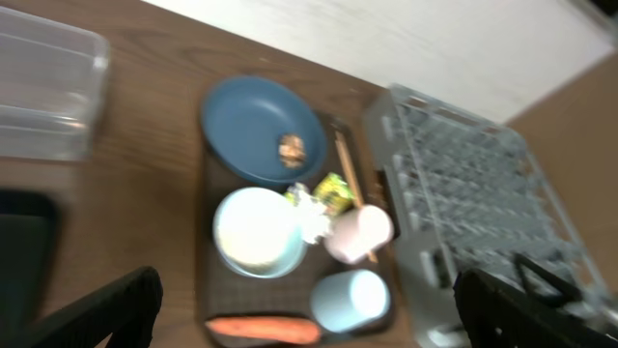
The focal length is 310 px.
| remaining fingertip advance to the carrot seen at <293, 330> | 0.183 m. |
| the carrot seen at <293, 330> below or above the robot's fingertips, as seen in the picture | Below. |
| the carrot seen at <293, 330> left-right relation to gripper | Left. |
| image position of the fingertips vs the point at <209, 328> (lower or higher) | Higher. |
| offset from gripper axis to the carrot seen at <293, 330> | Left 0.022 m, then down 0.259 m. |
